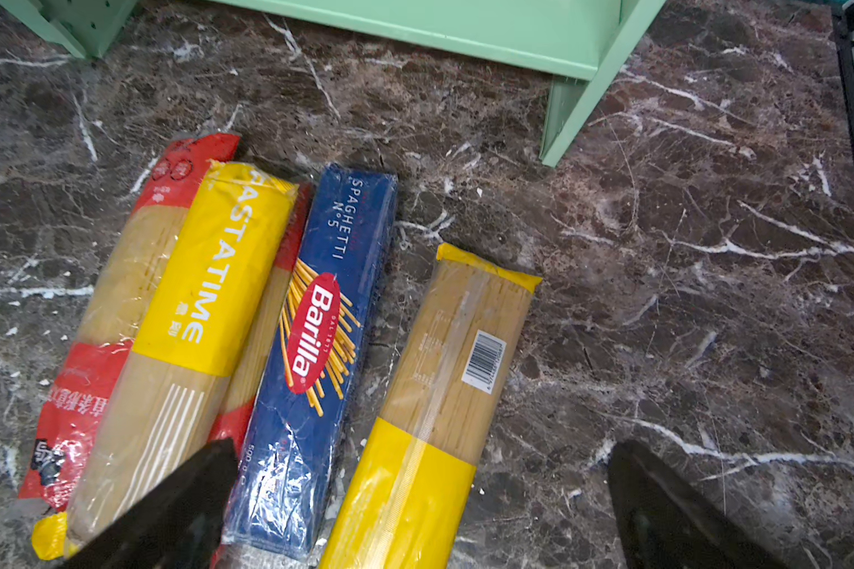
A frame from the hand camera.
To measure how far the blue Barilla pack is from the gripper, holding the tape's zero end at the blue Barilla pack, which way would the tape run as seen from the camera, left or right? right
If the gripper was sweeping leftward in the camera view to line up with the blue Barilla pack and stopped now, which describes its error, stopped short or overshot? stopped short
